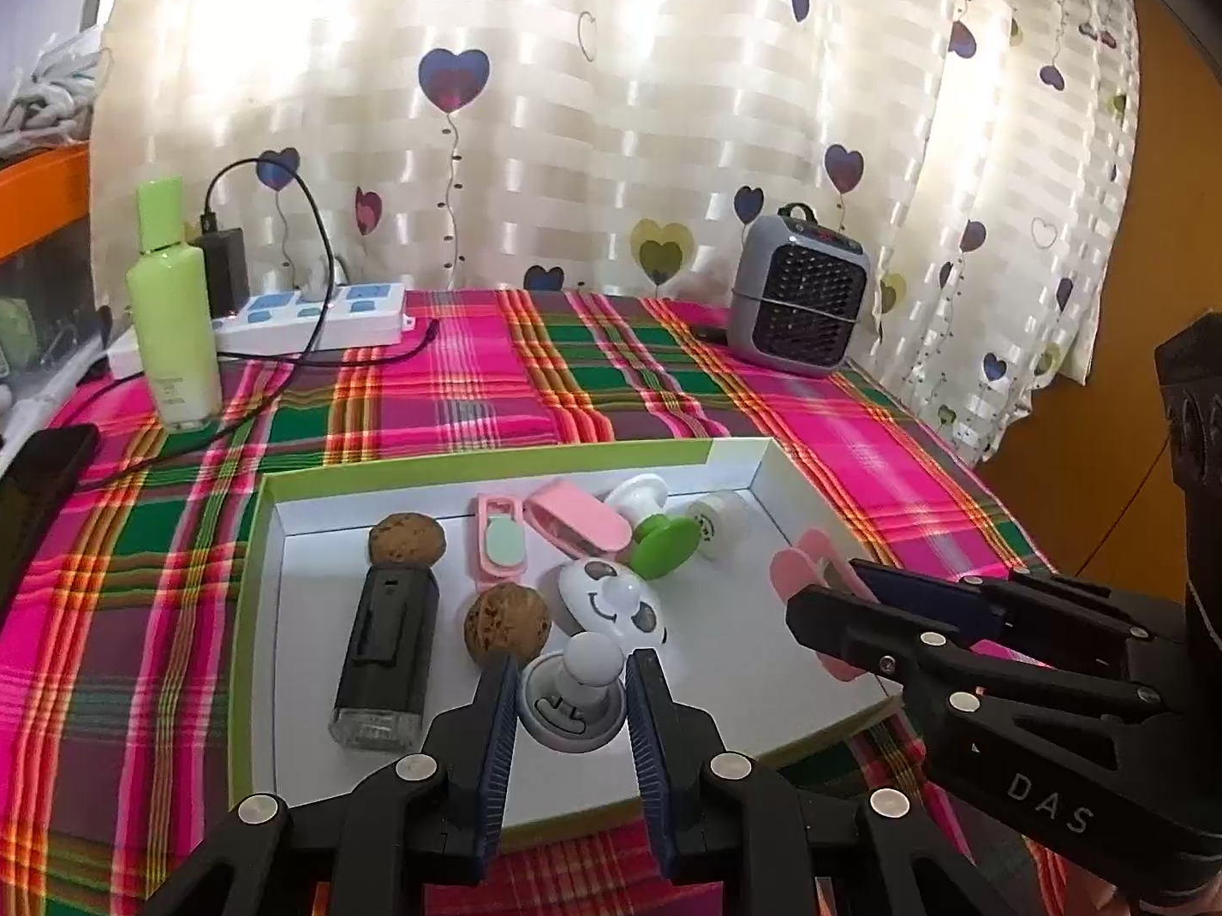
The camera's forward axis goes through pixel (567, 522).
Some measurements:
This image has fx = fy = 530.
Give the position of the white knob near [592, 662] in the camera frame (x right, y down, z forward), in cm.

(0.4, 2.6, 10.2)

